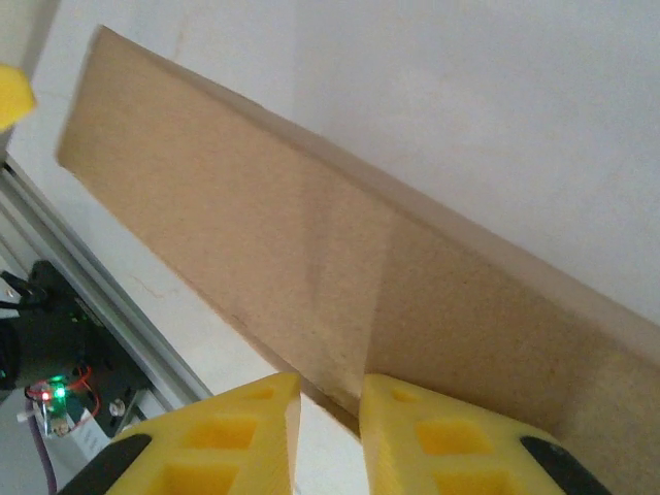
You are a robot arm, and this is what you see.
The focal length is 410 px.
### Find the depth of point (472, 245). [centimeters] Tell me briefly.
The z-distance from the camera to point (472, 245) is 8.6 cm.

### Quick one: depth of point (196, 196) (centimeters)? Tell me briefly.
The range from the camera to point (196, 196) is 11.3 cm.

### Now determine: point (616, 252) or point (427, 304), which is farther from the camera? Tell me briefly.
Of point (616, 252) and point (427, 304), the one with the larger depth is point (616, 252).

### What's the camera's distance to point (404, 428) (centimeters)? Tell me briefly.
Point (404, 428) lies at roughly 6.6 cm from the camera.

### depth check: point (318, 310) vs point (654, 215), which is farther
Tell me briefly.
In this photo, of point (318, 310) and point (654, 215), the more distant one is point (654, 215).

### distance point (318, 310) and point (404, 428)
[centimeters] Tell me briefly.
The straight-line distance between point (318, 310) and point (404, 428) is 3.6 cm.

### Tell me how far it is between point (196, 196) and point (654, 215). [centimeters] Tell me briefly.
From point (196, 196) to point (654, 215) it is 20.9 cm.

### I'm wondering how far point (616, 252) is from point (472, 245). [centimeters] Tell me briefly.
Measured in 3D, the distance from point (472, 245) to point (616, 252) is 15.9 cm.

